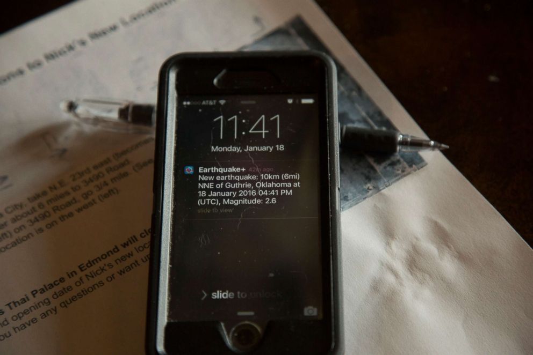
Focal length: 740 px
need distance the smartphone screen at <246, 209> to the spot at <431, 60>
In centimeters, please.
About 9 cm apart.
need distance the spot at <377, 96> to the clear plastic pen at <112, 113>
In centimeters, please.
About 10 cm apart.
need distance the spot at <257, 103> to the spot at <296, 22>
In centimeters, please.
About 5 cm apart.
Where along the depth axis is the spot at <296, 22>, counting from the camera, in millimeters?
284 mm, roughly.
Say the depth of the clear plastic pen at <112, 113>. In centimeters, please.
Close to 28 cm.
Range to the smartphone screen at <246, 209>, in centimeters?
Somewhere near 25 cm.
